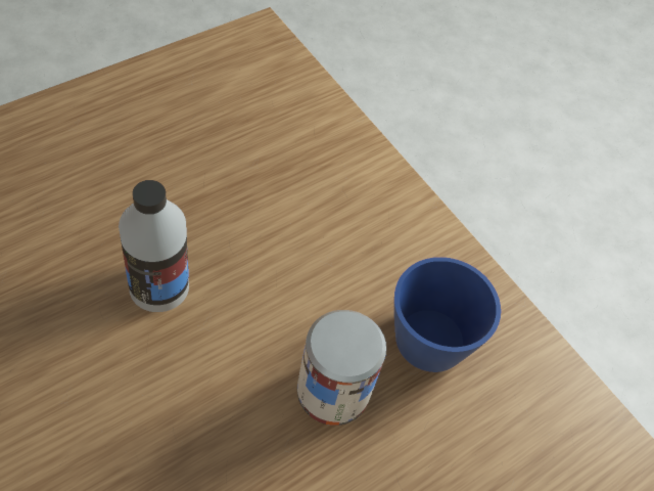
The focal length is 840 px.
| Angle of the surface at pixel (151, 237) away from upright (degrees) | 30 |
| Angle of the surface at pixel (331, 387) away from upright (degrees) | 0 |
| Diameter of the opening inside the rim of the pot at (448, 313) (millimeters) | 98 |
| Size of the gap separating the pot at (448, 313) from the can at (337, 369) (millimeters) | 34 |
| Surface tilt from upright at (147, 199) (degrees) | 89 |
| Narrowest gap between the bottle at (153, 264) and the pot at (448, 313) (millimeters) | 211 |
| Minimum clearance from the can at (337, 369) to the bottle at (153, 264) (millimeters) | 150 |
